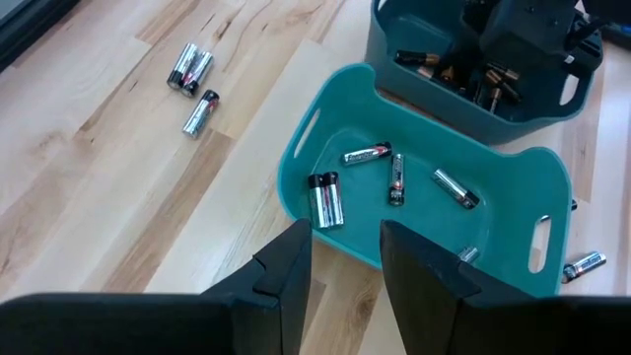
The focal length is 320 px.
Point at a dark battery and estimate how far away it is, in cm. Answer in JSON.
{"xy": [397, 187], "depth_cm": 29.3}
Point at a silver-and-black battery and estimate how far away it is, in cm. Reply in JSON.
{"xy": [209, 102], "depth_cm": 30.2}
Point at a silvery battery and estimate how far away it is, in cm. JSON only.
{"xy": [200, 68], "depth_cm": 31.4}
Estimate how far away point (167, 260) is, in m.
0.260
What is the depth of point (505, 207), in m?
0.291
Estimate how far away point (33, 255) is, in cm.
24.9
